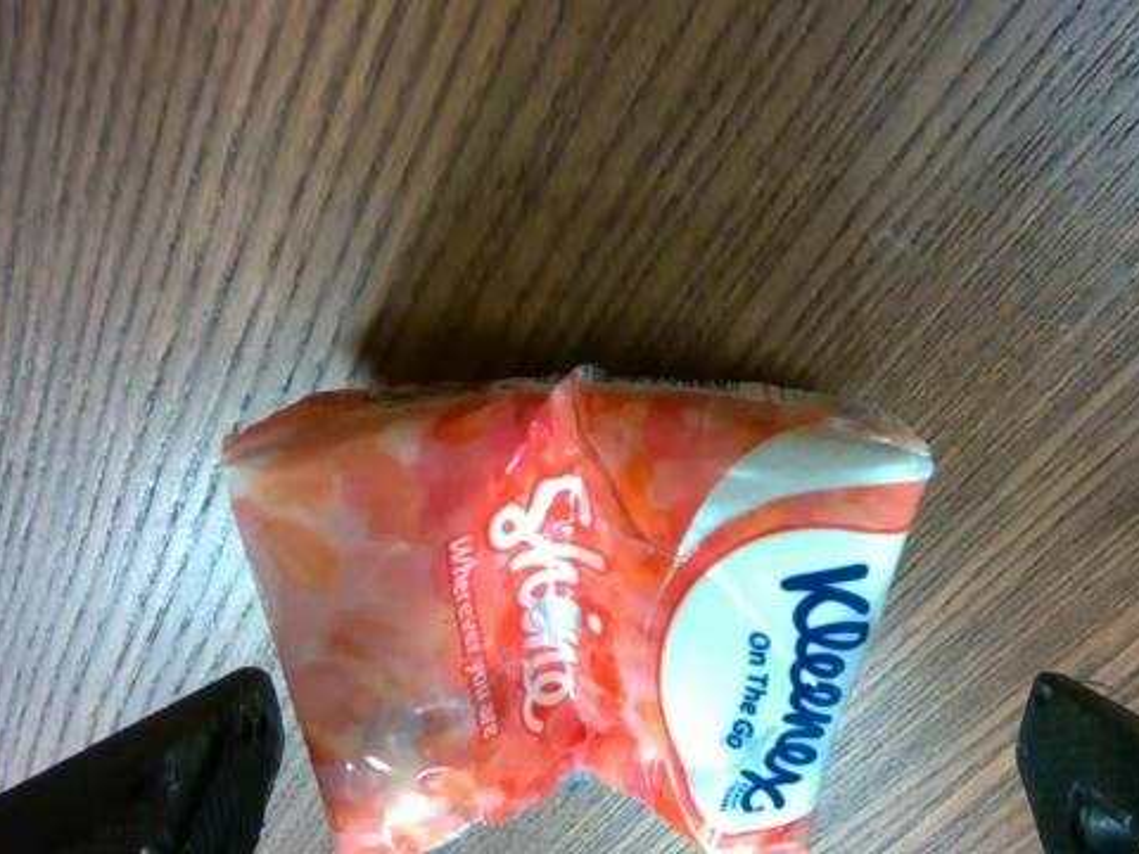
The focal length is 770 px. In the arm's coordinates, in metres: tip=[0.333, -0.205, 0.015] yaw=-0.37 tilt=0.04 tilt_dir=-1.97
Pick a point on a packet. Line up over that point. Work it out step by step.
Packet: at (575, 561)
Going straight down, the gripper lands at: (648, 707)
Gap right in the picture ≈ -0.008 m
Gap up in the picture ≈ 0.023 m
Picture right, in the arm's axes = (cos(yaw), sin(yaw)) = (cos(-0.37), sin(-0.37)) = (0.932, -0.362)
Picture up, in the arm's axes = (-sin(yaw), cos(yaw)) = (0.362, 0.932)
Move = gap right × picture right + gap up × picture up = -0.008 × (0.932, -0.362) + 0.023 × (0.362, 0.932) = (0.001, 0.024) m
New position = tip + move = (0.333, -0.205) + (0.001, 0.024) = (0.334, -0.181) m
Distance to move = √(0.001² + 0.024²) = 0.024 m
Lined up before moving (within 0.02 m)? 0.024 ≥ 0.02, so no
